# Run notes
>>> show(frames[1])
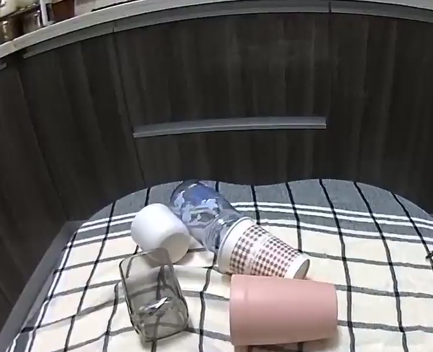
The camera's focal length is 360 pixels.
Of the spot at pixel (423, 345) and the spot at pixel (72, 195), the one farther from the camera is the spot at pixel (72, 195).
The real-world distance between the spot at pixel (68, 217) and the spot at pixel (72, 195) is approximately 115 mm.
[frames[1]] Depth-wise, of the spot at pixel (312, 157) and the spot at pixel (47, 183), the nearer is the spot at pixel (312, 157).
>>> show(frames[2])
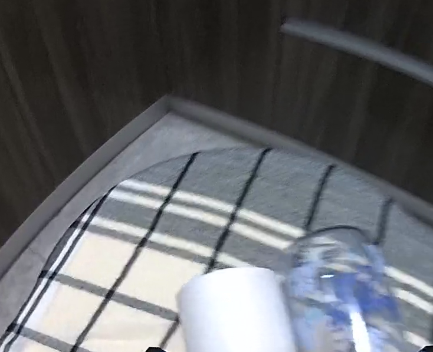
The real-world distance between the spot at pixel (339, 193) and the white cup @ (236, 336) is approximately 188 mm.
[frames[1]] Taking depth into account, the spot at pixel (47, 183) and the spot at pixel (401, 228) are 1191 mm apart.
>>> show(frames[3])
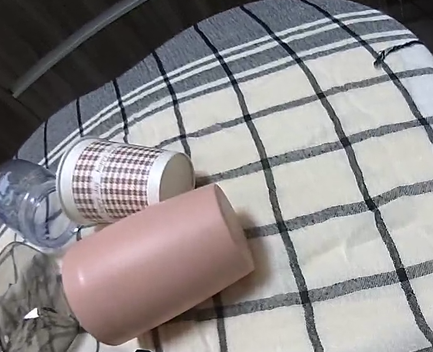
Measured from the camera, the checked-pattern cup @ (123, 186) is 247 mm away.
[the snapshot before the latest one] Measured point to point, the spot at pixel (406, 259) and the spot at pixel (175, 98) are 971 mm apart.
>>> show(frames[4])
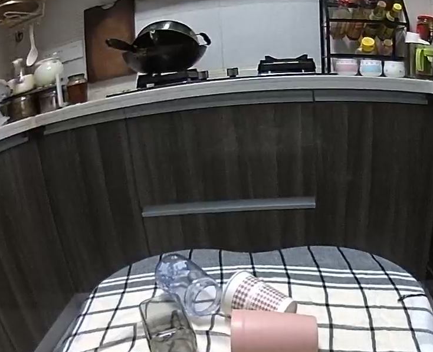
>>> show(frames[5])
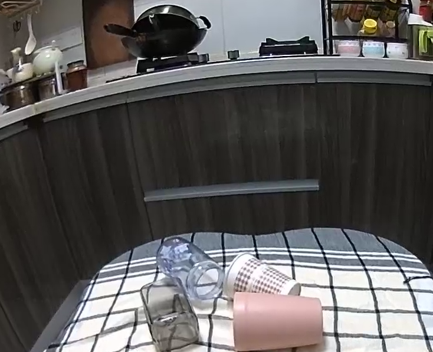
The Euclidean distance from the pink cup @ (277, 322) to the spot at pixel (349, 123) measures 808 mm.
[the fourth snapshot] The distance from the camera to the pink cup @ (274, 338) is 388 mm.
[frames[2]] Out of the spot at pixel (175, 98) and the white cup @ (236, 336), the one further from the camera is the spot at pixel (175, 98).
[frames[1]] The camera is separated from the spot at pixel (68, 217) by 1358 mm.
